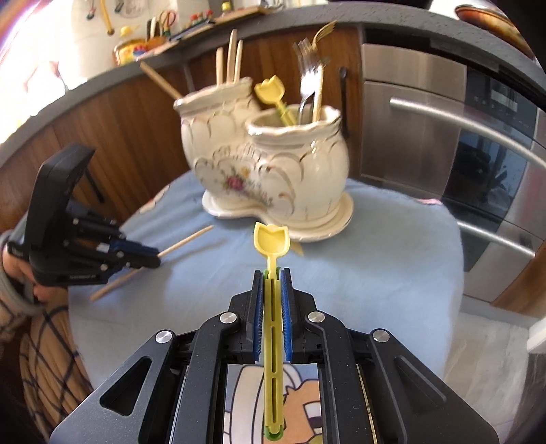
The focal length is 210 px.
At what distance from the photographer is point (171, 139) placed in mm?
513

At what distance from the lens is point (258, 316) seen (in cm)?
8.4

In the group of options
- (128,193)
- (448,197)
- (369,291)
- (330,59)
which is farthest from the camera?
(128,193)

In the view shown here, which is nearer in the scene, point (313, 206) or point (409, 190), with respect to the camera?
point (313, 206)

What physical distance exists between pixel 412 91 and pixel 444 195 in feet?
0.765

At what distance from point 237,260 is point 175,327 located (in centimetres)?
9.1

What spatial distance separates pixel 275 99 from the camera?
176 mm

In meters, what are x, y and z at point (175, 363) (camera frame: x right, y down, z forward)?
(-0.037, 0.051, 0.060)

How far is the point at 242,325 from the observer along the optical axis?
7.9 centimetres

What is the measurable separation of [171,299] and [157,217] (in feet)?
0.489

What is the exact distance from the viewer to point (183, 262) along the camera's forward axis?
0.706 ft

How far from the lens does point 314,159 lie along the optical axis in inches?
5.77

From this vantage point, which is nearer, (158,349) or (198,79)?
(158,349)

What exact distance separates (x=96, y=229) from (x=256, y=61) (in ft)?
1.472

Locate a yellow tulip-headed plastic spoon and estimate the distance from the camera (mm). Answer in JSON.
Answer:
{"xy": [271, 241], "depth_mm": 139}

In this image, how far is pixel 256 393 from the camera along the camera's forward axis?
4.50 inches

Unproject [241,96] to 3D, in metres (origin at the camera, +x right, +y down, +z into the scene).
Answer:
(-0.030, -0.118, 0.165)

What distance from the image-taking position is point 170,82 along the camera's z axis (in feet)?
1.423
